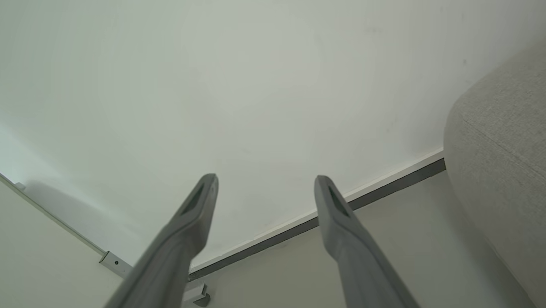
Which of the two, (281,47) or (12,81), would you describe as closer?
(281,47)

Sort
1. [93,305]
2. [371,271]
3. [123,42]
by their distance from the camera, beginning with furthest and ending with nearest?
[93,305] → [123,42] → [371,271]

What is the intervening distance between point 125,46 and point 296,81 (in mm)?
428

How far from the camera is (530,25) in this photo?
0.499 m

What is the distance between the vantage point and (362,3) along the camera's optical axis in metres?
0.514

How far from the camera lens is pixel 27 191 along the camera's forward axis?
2.890ft

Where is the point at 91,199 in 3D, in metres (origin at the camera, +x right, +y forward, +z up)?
(-0.674, 0.875, -0.168)

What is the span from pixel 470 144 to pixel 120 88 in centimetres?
76.9

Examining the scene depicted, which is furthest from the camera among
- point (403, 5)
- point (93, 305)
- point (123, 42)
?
point (93, 305)

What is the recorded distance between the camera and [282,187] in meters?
0.769

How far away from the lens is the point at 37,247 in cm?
66.4

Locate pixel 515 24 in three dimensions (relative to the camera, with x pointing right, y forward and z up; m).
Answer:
(0.507, 0.501, 0.271)

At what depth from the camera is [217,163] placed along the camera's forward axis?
746 mm

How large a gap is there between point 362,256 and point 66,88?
2.870ft

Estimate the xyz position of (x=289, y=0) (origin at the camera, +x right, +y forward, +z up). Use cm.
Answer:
(3.5, 52.5, 32.0)

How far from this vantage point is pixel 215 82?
0.625 metres

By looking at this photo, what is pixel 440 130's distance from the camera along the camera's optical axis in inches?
24.85

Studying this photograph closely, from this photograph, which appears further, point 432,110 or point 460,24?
point 432,110

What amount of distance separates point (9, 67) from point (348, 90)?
0.923m

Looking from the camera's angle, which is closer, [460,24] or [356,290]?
[356,290]

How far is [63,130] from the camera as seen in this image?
0.736 meters

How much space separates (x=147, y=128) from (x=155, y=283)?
0.736m

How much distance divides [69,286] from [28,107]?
551mm
